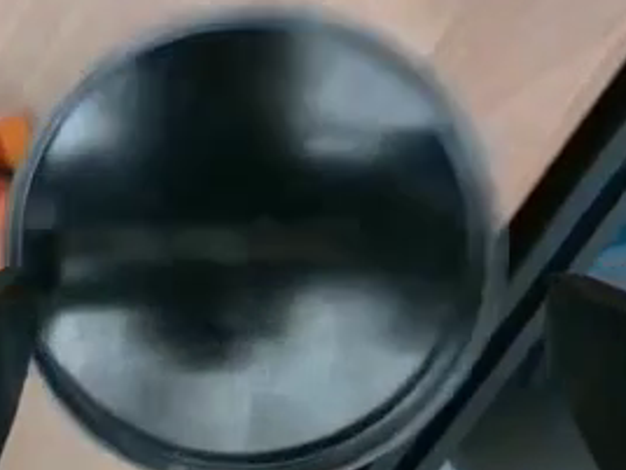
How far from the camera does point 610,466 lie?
0.100 m

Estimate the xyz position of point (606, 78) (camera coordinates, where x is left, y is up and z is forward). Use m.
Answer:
(-0.084, 0.046, 0.226)

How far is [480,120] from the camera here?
221 mm

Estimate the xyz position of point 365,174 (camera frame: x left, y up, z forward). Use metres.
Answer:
(-0.008, 0.010, 0.121)

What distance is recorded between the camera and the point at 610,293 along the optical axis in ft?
0.336

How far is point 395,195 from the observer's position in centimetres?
12.3

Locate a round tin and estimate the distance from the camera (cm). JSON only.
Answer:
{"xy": [253, 281], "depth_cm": 12.2}

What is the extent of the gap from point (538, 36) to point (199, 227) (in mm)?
139

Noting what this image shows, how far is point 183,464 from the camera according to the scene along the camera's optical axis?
127mm

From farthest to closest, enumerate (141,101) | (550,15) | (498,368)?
(498,368) → (550,15) → (141,101)

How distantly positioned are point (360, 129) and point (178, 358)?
0.047 m

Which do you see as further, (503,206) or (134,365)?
(503,206)

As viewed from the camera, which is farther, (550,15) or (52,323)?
(550,15)

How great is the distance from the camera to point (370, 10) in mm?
205

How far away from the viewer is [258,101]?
11.5 cm

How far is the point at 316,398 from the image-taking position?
0.129 meters

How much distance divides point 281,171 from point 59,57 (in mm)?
101

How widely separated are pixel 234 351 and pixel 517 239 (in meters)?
0.134
